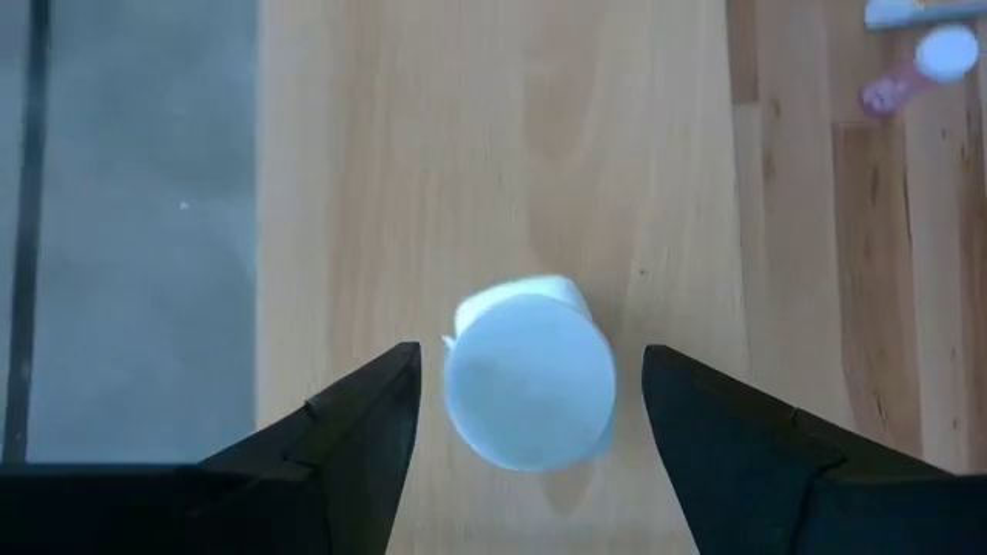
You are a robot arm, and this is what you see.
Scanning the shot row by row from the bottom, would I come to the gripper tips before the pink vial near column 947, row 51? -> yes
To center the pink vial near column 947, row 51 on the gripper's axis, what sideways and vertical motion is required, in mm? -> 227 mm right; 80 mm up
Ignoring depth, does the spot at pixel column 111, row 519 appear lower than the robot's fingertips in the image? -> yes
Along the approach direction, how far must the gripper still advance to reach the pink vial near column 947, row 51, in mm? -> 191 mm
